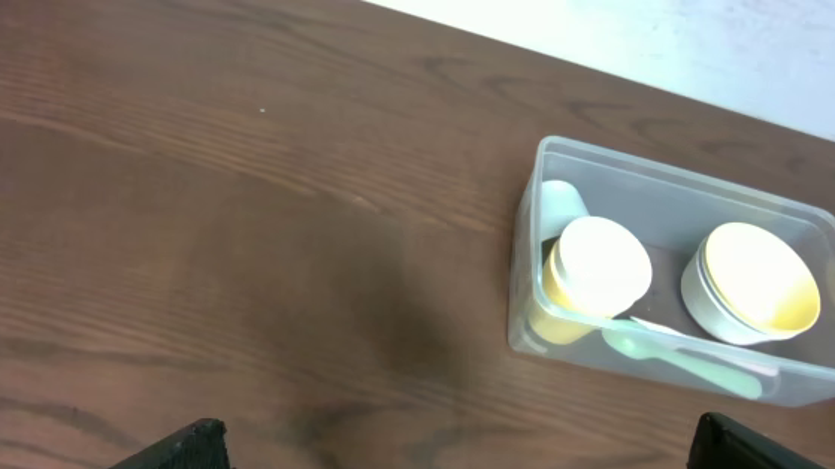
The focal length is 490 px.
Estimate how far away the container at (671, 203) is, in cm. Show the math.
True size ≈ 19.6 cm
Opposite edges: (690, 387), (736, 186)
Size in pixels = √((736 − 690)² + (387 − 186)²) = 206 px
Depth = focal length × true size ÷ size in pixels = 490 × 19.6 ÷ 206 = 46.6 cm
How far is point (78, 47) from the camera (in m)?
0.494
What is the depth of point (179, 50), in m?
0.525
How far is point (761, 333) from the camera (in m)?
0.427
